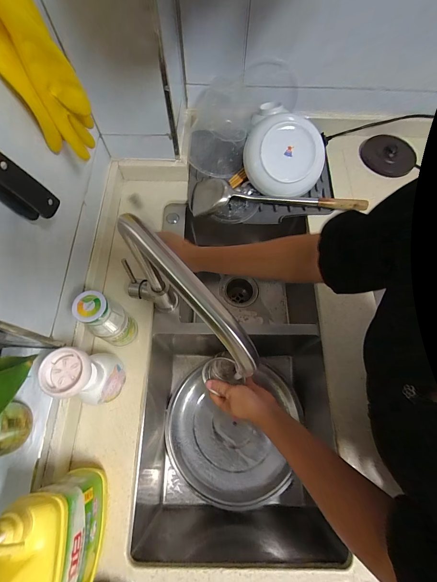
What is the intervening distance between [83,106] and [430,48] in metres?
0.740

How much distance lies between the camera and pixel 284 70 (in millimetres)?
633

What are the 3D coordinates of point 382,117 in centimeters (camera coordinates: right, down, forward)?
(43.7, -46.6, 72.3)

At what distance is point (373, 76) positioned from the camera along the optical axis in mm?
648

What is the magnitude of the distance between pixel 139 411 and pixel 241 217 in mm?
475

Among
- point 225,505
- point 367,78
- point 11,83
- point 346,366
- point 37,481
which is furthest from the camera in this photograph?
point 367,78

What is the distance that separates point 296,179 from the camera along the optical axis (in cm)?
63.0

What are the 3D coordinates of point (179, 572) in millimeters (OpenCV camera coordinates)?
(-59, 431, 414)

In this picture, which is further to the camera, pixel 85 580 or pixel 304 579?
pixel 304 579

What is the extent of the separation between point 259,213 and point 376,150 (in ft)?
1.267

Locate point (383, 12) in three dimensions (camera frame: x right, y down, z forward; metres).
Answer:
(0.331, -0.559, 0.542)

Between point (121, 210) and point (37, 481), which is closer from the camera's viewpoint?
point (37, 481)

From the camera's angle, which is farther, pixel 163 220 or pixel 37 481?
pixel 163 220

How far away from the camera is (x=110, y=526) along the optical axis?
0.430 meters

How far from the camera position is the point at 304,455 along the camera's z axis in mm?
362

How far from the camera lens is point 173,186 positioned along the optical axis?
69.5cm

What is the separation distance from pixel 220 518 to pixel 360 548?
41.4 centimetres

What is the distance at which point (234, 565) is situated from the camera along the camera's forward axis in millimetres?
423

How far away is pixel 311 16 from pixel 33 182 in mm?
621

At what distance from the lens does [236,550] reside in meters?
0.569

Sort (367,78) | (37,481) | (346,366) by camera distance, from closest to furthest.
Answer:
(37,481), (346,366), (367,78)

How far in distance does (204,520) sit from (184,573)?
200mm

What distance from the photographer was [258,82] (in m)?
0.656
